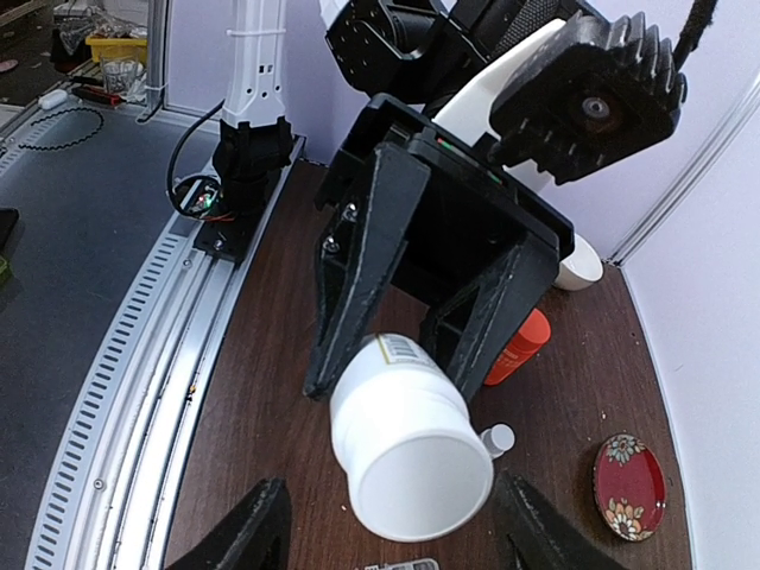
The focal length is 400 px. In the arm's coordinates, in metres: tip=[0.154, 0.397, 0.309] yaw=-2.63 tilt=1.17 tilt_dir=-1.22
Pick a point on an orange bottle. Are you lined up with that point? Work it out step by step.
Orange bottle: pixel (534, 333)
Going straight down, the gripper lands at: (392, 497)
Offset right in the image ≈ 0.233 m
Offset up in the image ≈ 0.212 m
Image right, in the arm's axes = (cos(yaw), sin(yaw)) = (cos(-2.63), sin(-2.63)) = (-0.872, -0.490)
Image up, in the arm's axes = (-sin(yaw), cos(yaw)) = (0.490, -0.872)
Move = offset right × image right + offset up × image up = 0.233 × (-0.872, -0.490) + 0.212 × (0.490, -0.872) = (-0.099, -0.299) m
Goal = tip + move = (0.154, 0.397) + (-0.099, -0.299) = (0.055, 0.098) m
Distance to move = √((-0.099)² + (-0.299)²) = 0.315 m
Lined up (within 0.02 m)? 0.315 ≥ 0.02, so no
